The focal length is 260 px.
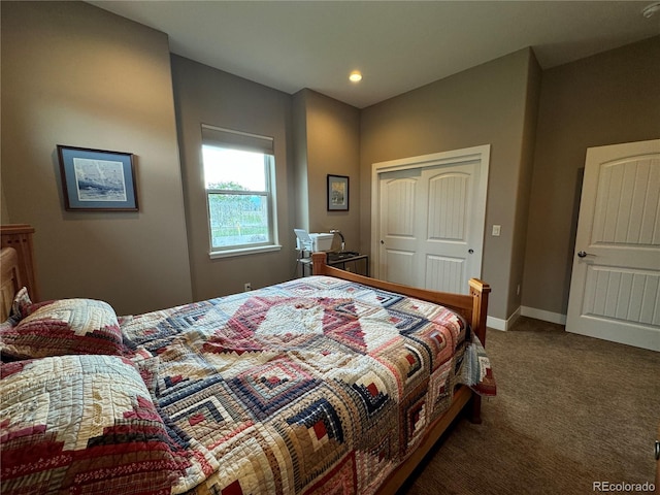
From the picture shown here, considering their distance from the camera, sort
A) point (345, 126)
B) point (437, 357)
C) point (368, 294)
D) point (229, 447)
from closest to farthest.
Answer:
point (229, 447) → point (437, 357) → point (368, 294) → point (345, 126)

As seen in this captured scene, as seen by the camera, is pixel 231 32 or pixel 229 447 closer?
pixel 229 447

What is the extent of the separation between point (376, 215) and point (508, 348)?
7.71 feet

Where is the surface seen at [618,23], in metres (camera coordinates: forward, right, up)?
(2.19, 2.40, 1.86)

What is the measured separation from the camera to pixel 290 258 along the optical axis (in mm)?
3750

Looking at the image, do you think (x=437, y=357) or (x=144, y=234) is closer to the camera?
(x=437, y=357)

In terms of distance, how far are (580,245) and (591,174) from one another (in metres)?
0.71

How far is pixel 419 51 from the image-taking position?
2.59 m

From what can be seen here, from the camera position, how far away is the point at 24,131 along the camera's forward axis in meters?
1.84

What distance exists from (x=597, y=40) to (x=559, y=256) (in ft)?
6.83

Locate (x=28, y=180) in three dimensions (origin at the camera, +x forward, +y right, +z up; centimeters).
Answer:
(188, -215, 47)

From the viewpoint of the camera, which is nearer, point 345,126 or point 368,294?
point 368,294

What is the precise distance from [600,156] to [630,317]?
1.56m

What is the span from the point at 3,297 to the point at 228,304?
991 millimetres

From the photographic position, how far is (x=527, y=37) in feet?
7.84

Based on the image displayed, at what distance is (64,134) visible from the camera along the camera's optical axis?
197 cm

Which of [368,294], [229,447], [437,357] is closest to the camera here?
[229,447]

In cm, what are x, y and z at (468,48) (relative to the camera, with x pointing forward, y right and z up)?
(256, 135, 193)

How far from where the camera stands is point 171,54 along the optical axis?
2613mm

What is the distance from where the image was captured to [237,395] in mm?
912

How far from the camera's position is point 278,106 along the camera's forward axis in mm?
3428

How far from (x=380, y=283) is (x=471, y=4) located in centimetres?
226

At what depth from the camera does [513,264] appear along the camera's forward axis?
2.86 meters
